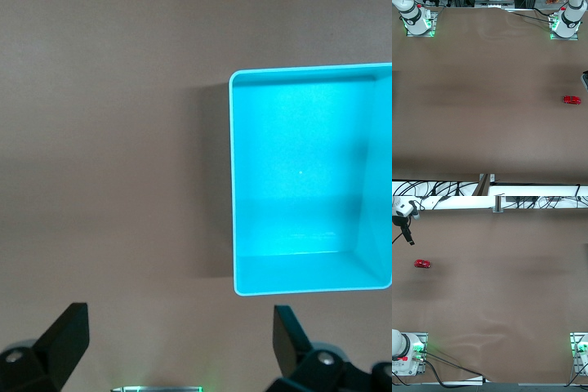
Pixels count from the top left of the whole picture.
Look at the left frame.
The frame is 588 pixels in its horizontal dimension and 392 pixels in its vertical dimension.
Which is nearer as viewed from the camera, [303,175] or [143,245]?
[303,175]

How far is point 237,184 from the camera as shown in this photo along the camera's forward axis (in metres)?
0.517

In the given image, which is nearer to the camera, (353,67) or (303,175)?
(353,67)

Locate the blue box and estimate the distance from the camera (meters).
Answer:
[382,180], 0.457 meters

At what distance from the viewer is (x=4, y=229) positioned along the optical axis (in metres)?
0.550

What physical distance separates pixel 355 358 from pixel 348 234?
281mm

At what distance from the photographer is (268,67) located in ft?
1.507

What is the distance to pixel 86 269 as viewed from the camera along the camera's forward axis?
571 millimetres

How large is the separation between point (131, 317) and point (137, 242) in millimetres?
160

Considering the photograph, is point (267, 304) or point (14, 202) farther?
point (267, 304)

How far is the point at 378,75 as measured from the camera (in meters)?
0.443

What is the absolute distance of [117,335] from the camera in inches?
24.21

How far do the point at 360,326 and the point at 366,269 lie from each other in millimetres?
177

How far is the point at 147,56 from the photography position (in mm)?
459

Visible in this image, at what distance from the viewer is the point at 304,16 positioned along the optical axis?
437mm

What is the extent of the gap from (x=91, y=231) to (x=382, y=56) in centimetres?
53.2

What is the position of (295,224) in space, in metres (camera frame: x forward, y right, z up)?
(0.535, 0.171, -0.048)

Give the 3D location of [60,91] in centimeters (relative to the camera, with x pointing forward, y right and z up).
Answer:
(47.7, -20.4, 15.7)
